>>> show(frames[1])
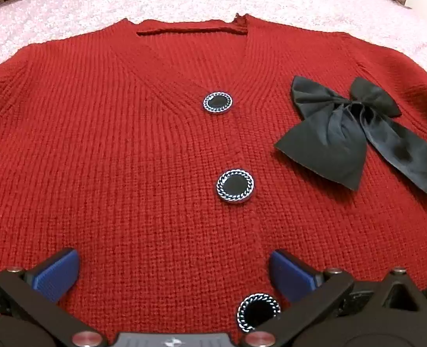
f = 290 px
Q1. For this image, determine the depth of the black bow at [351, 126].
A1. The picture puts the black bow at [351, 126] at a depth of 21.2 cm.

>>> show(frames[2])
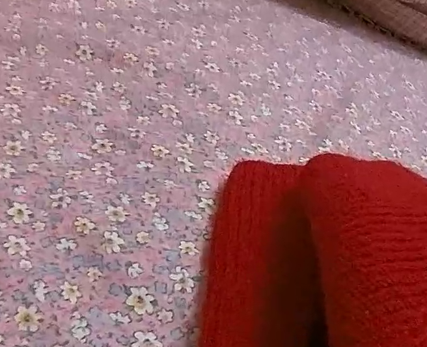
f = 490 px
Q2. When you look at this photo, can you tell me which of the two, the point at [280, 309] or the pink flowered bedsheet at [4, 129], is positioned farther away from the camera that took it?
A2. Between the point at [280, 309] and the pink flowered bedsheet at [4, 129], the more distant from the lens is the pink flowered bedsheet at [4, 129].

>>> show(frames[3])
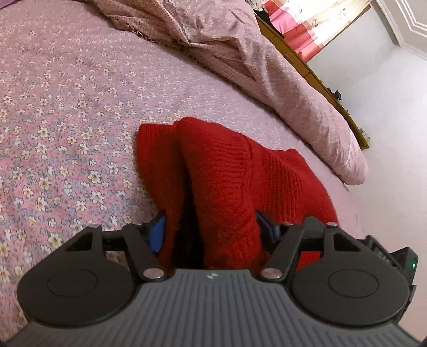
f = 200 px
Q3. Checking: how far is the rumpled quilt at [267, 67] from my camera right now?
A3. By my estimate, the rumpled quilt at [267, 67] is 50.0 cm from the camera.

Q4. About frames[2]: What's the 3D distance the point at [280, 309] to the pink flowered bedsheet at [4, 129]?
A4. The distance separating the point at [280, 309] and the pink flowered bedsheet at [4, 129] is roughly 17.9 cm.

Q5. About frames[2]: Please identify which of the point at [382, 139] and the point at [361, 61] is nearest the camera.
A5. Depth-wise, of the point at [382, 139] and the point at [361, 61], the nearer is the point at [382, 139].

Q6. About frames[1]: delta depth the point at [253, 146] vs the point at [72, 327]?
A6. Depth-wise, the point at [253, 146] exceeds the point at [72, 327] by 13.3 cm.

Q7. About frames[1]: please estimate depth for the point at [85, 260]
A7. Measured from the camera, the point at [85, 260] is 13.2 cm away.

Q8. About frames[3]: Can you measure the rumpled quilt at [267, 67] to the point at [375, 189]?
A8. Taking depth into account, the rumpled quilt at [267, 67] and the point at [375, 189] are 189.5 cm apart.

